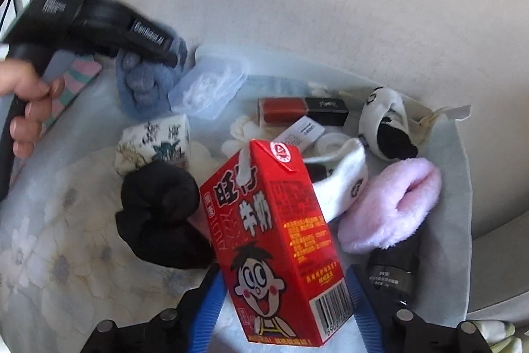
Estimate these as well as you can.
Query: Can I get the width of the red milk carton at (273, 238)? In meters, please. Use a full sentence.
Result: The real width of the red milk carton at (273, 238) is roughly 0.055 m.
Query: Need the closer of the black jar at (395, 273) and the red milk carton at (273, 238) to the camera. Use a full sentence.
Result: Of the black jar at (395, 273) and the red milk carton at (273, 238), the lower depth value goes to the red milk carton.
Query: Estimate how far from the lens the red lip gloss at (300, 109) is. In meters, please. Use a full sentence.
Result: From the viewpoint of this photo, the red lip gloss at (300, 109) is 0.191 m away.
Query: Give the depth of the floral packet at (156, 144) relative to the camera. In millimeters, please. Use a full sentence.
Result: The camera sees the floral packet at (156, 144) at a depth of 157 mm.
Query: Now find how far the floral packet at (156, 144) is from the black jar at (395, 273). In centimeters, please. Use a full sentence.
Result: The 3D distance between the black jar at (395, 273) and the floral packet at (156, 144) comes to 18.8 cm.
